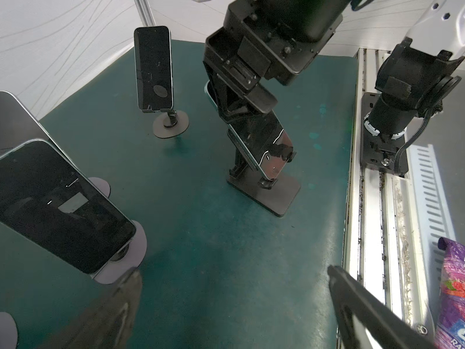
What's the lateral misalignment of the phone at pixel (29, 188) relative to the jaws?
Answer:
19.1 centimeters left
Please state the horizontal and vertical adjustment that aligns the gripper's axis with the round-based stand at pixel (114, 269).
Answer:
17.0 centimeters left / 15.7 centimeters down
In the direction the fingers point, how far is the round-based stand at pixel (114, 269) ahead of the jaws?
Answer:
12.4 centimeters
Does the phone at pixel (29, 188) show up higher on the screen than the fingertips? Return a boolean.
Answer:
true
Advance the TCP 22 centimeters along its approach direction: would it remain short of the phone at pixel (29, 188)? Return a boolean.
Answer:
false
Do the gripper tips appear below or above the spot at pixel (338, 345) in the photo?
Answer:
above
